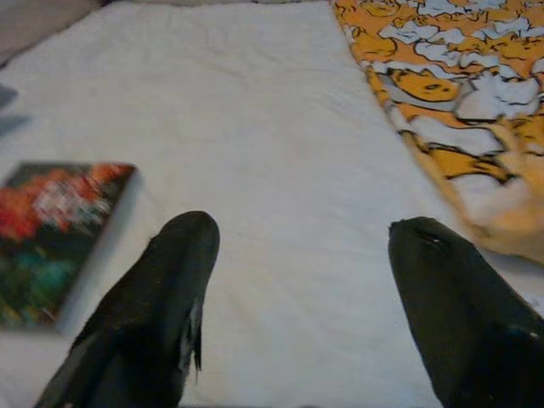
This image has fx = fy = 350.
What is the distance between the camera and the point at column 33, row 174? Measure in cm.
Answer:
Approximately 38.8 centimeters.
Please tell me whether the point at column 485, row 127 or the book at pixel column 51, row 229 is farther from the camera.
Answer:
The point at column 485, row 127.
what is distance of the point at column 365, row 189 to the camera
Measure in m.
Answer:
Approximately 0.399 meters.
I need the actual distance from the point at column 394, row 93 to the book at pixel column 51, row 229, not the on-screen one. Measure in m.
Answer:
Approximately 0.514 meters.
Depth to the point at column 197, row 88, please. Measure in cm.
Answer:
Approximately 59.6 centimeters.
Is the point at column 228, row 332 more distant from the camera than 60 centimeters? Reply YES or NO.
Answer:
NO.
